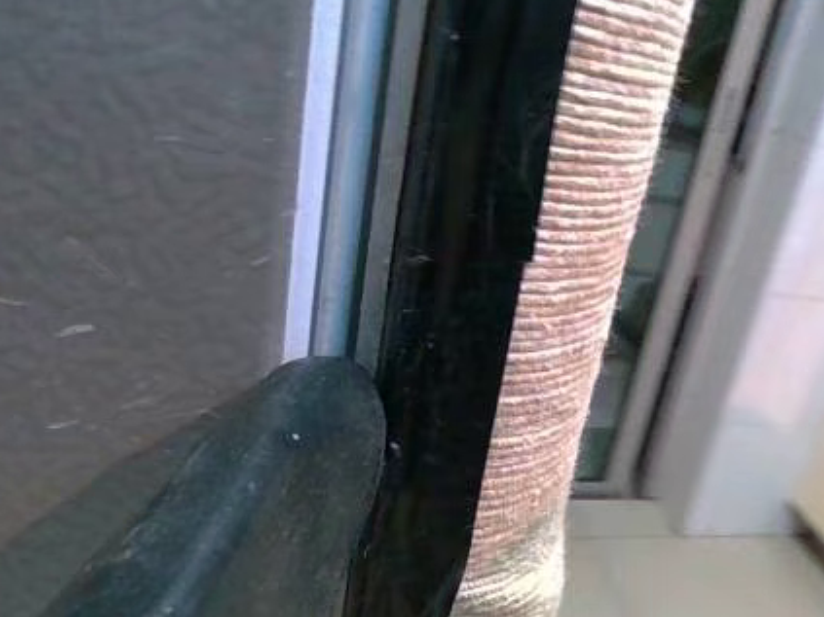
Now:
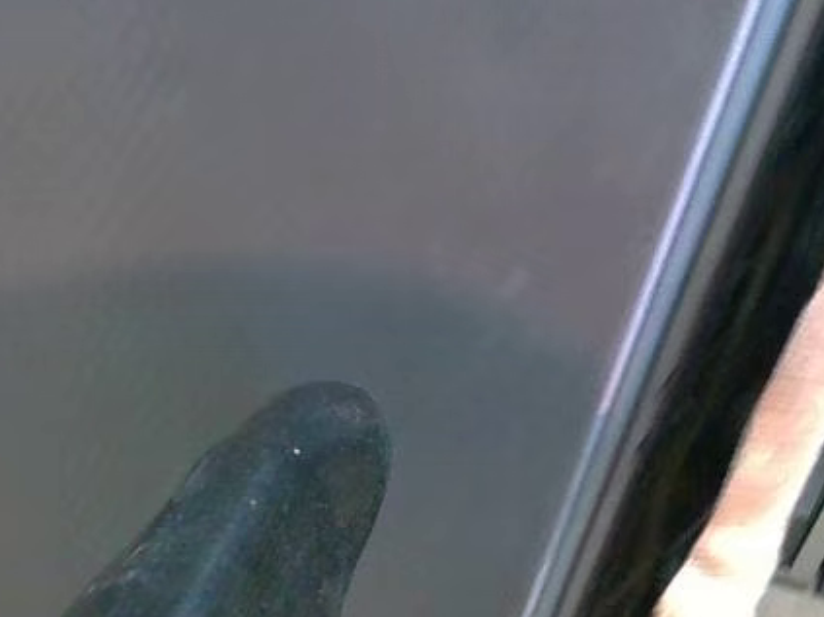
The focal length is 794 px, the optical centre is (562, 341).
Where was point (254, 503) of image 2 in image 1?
on the gripper
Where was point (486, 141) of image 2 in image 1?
out of view
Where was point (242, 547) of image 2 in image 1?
on the gripper
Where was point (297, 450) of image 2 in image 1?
on the gripper
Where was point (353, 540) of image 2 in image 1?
on the gripper
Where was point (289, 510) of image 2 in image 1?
on the gripper
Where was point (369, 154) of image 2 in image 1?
out of view
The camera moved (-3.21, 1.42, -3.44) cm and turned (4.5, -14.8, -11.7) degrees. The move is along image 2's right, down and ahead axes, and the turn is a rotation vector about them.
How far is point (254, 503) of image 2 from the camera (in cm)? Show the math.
Same point in image 1: it moves with the camera, so can't triangulate
Depth by eye ≈ 6.8 cm
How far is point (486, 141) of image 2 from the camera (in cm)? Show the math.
Same point in image 1: out of view, so can't triangulate
Depth by eye ≈ 11.1 cm
